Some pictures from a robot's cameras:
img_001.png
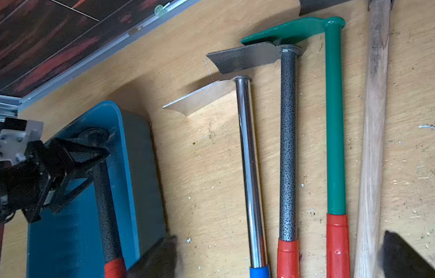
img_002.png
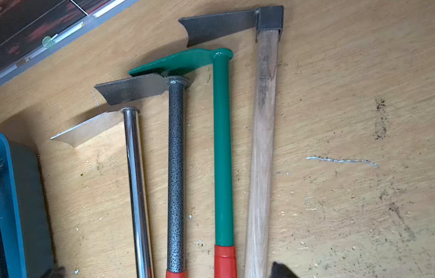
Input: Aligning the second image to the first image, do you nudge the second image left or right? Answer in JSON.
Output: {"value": "right"}
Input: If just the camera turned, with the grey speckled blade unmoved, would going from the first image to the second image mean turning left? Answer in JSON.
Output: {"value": "no"}
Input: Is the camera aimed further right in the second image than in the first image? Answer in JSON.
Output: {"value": "yes"}
